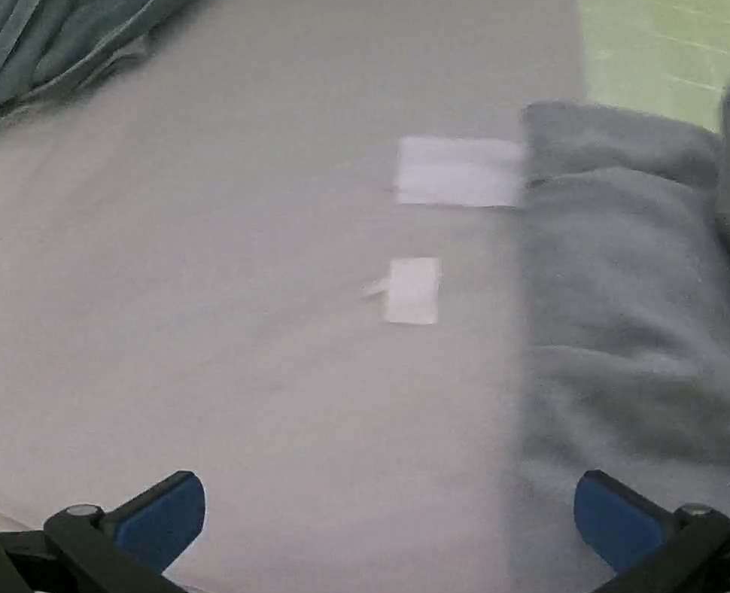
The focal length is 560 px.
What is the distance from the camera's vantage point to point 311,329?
0.745ft

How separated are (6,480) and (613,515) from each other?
0.239 meters

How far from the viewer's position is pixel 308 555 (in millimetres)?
184

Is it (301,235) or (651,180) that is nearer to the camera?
(651,180)

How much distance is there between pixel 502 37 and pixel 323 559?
293 millimetres

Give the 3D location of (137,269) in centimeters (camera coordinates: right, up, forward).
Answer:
(-10.7, 1.4, 25.3)

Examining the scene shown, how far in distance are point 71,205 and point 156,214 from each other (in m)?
0.059

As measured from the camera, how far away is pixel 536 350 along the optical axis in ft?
0.630

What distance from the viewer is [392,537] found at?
18.4cm

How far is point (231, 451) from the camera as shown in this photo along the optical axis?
205mm

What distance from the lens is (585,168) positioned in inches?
8.51

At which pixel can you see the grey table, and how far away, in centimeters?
(165, 286), 24.6 centimeters

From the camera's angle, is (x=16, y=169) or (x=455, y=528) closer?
(x=455, y=528)

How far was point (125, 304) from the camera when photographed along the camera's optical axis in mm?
244

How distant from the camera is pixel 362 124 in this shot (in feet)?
0.923

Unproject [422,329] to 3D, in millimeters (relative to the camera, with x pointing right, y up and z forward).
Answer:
(22, -13, 222)

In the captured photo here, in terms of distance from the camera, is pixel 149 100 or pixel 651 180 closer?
pixel 651 180
